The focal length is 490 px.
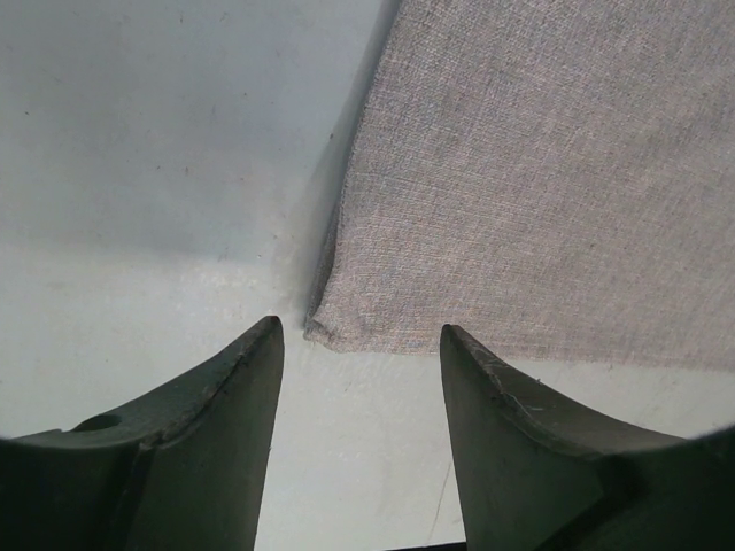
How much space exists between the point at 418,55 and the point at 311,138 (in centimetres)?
4.1

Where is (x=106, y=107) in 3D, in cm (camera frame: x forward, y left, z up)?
(12.7, 6.8, 4.4)

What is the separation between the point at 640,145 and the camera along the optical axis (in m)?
0.201

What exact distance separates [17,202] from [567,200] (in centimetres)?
19.0

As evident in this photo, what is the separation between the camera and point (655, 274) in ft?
0.815

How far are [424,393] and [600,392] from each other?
0.411 feet

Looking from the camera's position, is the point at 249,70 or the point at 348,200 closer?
the point at 249,70

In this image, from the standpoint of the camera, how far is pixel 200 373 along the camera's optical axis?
0.329 feet

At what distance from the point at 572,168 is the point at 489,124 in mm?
46

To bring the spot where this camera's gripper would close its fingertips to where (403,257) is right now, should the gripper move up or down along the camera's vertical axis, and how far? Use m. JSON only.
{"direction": "up", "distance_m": 0.025}

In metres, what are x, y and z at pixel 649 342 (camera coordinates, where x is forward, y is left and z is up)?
(0.278, -0.159, -0.038)

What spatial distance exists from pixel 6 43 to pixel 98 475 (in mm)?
115

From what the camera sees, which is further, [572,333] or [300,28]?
[572,333]

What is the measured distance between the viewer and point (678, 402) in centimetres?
33.4

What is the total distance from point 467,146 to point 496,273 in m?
0.060

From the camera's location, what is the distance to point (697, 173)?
0.731 feet

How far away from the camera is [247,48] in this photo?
133 millimetres

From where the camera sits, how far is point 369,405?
22.1 cm

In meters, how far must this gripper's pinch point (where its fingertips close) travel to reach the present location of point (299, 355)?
0.050

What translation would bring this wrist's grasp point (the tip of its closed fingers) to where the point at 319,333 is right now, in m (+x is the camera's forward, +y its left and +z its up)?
(0.040, 0.016, -0.004)

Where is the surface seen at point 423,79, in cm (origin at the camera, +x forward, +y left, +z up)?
(15.4, -1.7, 6.1)

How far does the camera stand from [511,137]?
17.7 centimetres

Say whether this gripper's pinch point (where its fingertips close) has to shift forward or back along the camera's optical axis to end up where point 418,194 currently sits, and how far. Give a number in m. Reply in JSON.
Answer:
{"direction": "forward", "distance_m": 0.025}

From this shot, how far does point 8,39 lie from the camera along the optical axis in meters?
0.113

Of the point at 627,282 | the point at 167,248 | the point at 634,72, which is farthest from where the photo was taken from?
the point at 627,282

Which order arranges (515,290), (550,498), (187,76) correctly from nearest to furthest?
(550,498)
(187,76)
(515,290)

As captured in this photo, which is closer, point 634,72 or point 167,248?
point 167,248
